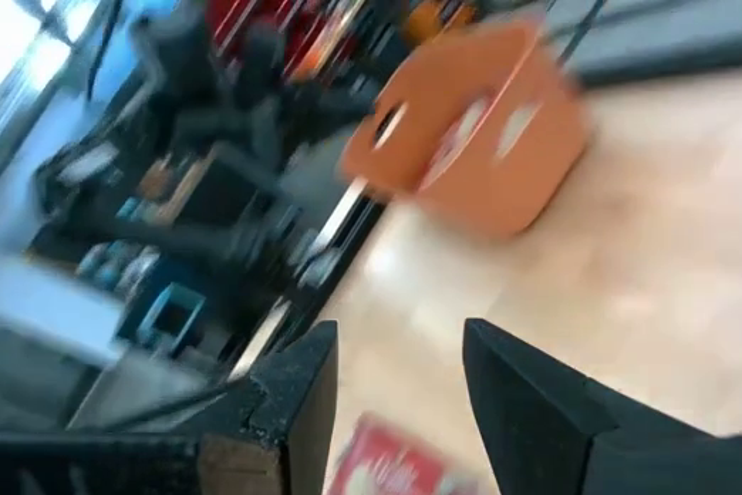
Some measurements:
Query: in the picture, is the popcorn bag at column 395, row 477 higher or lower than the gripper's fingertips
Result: lower
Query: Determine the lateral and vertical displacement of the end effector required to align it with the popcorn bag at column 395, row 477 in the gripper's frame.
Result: 2.4 centimeters right, 25.3 centimeters down
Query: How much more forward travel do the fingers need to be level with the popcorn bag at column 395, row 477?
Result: around 20.2 centimeters
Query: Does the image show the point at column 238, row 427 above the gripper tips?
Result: no
